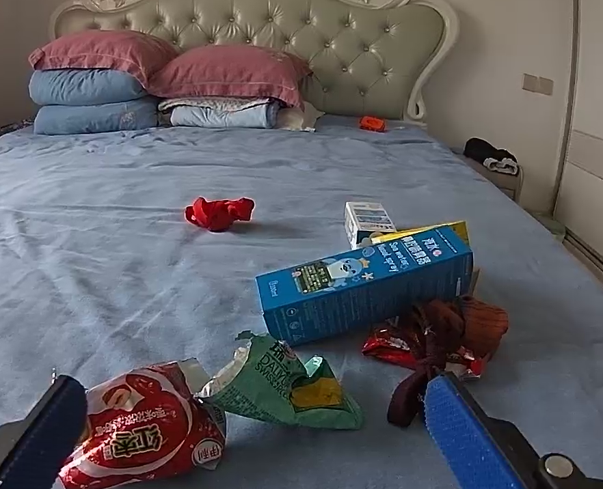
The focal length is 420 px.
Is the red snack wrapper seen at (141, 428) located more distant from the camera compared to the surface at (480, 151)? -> nope
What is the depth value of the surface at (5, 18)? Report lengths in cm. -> 178.1 centimetres
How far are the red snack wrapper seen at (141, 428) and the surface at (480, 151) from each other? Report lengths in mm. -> 2043 millimetres
